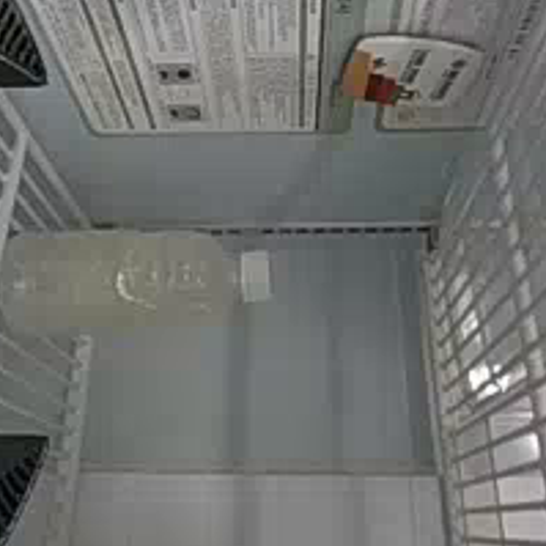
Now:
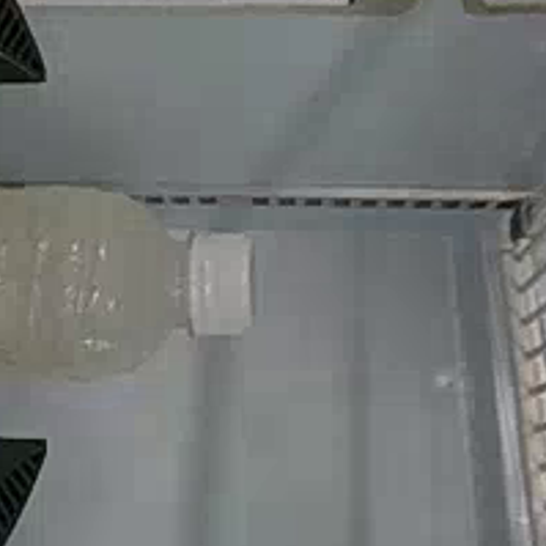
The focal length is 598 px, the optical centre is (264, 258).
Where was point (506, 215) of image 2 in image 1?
[423, 236]
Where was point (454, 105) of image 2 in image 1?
[379, 174]
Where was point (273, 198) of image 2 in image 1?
[276, 227]
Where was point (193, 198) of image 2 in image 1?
[224, 229]
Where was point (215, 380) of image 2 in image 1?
[241, 345]
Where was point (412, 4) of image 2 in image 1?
[348, 129]
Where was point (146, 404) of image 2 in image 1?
[198, 361]
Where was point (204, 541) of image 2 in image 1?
[239, 443]
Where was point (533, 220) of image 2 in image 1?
[438, 238]
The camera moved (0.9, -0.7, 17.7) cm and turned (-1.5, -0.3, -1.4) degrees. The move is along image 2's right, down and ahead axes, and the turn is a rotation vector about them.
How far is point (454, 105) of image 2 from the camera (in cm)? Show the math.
Match in image 1: (379, 174)
Lens distortion: small
Without the rotation = (379, 174) rotated by (1.5, 0.3, 1.4) degrees = (385, 161)
Parallax in x = 385 - 454 = -69 px
Pixels from centre = 385 - 264 = 121 px
Depth = (focal length * move right - pixels from centre * move ahead) / parallax = (598 * 0.9 - 121 * 17.7) / (-69) = (538.2 - 2141.7) / (-69) = -1603.5 / (-69) = 23.2 cm
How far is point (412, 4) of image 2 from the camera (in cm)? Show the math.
Match in image 1: (348, 129)
Lens distortion: small
Without the rotation = (348, 129) rotated by (1.5, 0.3, 1.4) degrees = (355, 115)
Parallax in y = 115 - 4 = 111 px
Pixels from centre = 115 - 258 = -143 px
Depth = (focal length * move down - pixels from centre * move ahead) / parallax = (598 * (-0.7) - (-143) * 17.7) / 111 = (-418.6 - (-2531.1)) / 111 = 2112.5 / 111 = 19.0 cm
